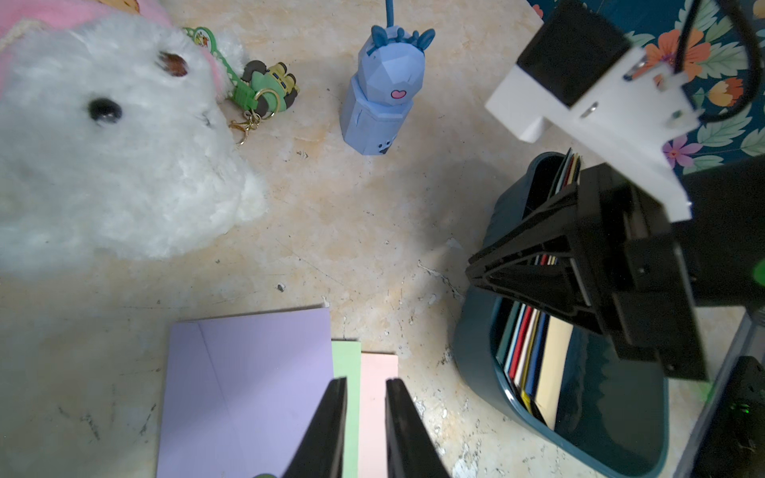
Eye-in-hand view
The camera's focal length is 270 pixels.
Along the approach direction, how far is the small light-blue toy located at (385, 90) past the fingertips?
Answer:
7.5 in
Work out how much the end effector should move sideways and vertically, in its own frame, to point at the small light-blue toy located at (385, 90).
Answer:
right by 0.5 in, up by 3.6 in
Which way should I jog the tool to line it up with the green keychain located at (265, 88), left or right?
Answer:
left
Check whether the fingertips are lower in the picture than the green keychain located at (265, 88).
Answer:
yes
